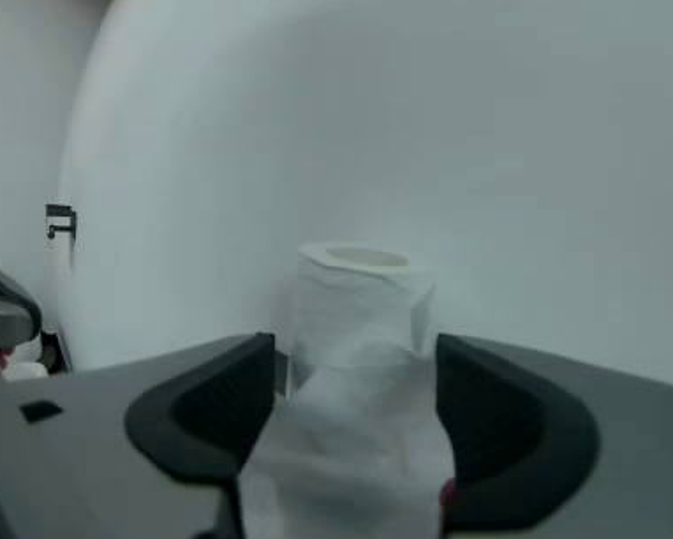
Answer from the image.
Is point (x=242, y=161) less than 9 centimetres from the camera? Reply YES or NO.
NO

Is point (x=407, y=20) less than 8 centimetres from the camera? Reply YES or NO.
NO

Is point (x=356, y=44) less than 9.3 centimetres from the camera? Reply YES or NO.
NO

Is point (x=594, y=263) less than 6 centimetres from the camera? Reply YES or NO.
NO

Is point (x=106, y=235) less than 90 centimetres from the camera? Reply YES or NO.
YES

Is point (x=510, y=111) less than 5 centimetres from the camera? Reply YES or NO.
NO

